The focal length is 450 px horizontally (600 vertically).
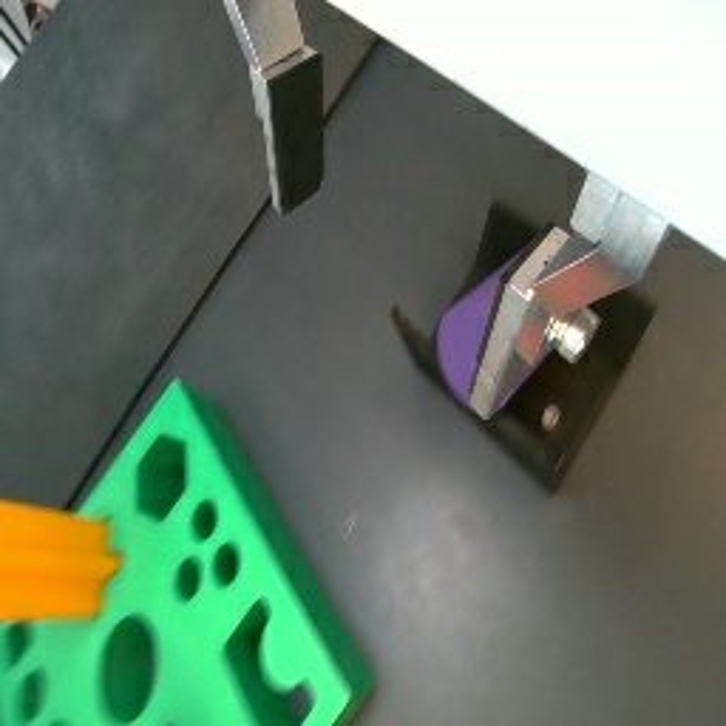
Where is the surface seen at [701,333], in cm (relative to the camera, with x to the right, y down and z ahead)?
(22.6, -1.6, 28.6)

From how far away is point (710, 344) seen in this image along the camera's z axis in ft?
0.929

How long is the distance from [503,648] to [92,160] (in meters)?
0.442

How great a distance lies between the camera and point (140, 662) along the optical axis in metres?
0.352

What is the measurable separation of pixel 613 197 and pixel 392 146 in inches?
13.87

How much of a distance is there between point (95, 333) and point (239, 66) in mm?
233

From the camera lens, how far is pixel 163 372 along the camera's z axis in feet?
1.444

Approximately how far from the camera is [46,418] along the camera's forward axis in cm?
41.3

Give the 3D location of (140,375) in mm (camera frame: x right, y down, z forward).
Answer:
(-210, 7, 435)

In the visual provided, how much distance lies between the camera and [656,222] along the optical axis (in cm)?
8.1

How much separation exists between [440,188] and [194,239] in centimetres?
23.6

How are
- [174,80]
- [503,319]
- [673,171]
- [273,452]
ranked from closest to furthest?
[673,171]
[503,319]
[273,452]
[174,80]

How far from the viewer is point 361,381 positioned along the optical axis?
363mm

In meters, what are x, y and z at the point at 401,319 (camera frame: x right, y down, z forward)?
(0.030, -0.023, 0.285)

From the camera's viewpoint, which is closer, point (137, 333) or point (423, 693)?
point (423, 693)

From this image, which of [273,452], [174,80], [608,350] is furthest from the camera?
[174,80]

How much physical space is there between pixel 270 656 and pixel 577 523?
8.06 inches

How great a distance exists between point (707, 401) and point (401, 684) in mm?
238

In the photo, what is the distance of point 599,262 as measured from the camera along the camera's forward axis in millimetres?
93

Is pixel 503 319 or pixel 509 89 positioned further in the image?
pixel 503 319

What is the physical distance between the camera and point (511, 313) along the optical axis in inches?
4.22

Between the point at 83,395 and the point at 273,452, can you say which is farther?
the point at 83,395

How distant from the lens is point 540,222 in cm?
34.6
